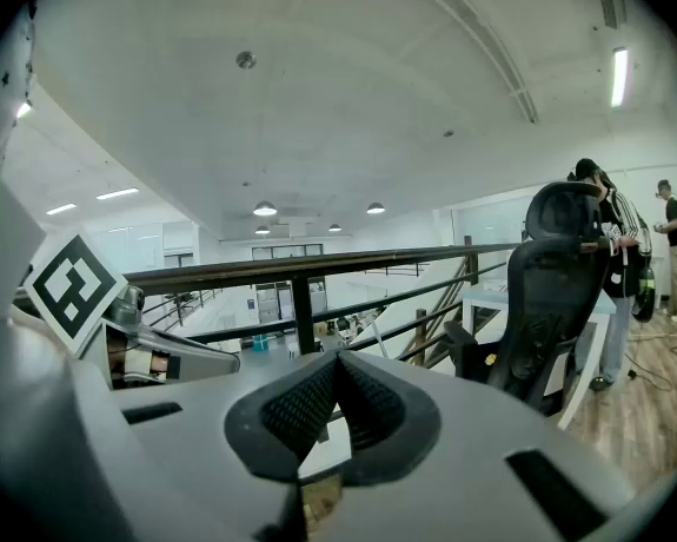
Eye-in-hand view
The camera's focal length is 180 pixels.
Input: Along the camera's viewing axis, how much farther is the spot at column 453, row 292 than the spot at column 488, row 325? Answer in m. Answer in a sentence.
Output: The spot at column 453, row 292 sits deeper in the scene than the spot at column 488, row 325, by 2.08m.
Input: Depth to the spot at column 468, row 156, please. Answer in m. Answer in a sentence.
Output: The spot at column 468, row 156 lies at roughly 2.85m from the camera.
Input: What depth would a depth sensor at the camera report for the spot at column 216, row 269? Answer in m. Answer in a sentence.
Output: The range from the camera to the spot at column 216, row 269 is 0.49m.
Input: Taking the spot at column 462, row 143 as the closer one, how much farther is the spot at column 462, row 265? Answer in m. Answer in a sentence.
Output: The spot at column 462, row 265 is more remote from the camera than the spot at column 462, row 143 by 1.08m.
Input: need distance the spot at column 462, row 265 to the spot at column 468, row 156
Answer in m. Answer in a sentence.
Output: Measured point to point, the spot at column 462, row 265 and the spot at column 468, row 156 are 2.44m apart.
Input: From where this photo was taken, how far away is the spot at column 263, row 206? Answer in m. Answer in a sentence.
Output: The photo places the spot at column 263, row 206 at a depth of 3.75m.
